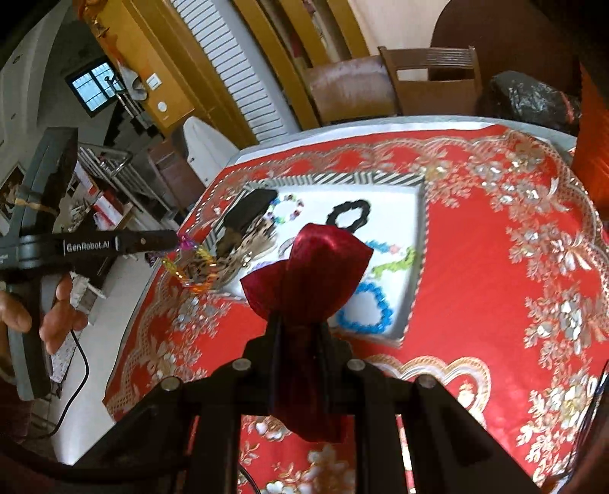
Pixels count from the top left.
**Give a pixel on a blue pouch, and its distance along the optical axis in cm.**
not in this picture

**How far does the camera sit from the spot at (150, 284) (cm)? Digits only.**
45.2

